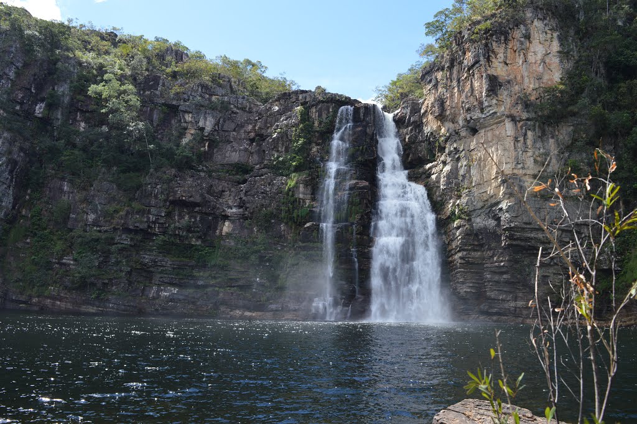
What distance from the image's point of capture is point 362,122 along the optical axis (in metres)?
41.9

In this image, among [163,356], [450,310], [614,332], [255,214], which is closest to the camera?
[614,332]

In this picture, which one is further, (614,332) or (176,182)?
(176,182)

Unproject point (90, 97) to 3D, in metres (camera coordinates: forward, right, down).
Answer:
(43.31, -22.92, -11.51)

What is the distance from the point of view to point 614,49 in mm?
33750

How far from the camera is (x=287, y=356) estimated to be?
626 inches

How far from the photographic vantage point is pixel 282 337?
68.3 ft

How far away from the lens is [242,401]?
10461 mm

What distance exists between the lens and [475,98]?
34.3 metres

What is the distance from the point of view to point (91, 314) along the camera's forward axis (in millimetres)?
32500

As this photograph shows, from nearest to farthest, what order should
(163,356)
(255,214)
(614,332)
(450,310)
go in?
1. (614,332)
2. (163,356)
3. (450,310)
4. (255,214)

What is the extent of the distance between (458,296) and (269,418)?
84.4ft

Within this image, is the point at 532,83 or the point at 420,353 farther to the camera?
the point at 532,83

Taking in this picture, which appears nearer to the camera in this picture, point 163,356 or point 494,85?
point 163,356

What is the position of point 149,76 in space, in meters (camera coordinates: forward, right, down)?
(45.84, -17.97, -14.43)

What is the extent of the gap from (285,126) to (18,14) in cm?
2945

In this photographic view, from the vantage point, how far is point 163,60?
55.3 meters

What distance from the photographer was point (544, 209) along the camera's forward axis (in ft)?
98.2

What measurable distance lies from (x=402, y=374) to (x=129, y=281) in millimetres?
28550

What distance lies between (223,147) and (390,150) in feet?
56.2

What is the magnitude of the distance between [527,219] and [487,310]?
713cm

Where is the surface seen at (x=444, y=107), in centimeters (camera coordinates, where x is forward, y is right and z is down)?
(3656, 1069, -887)

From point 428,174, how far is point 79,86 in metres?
35.2
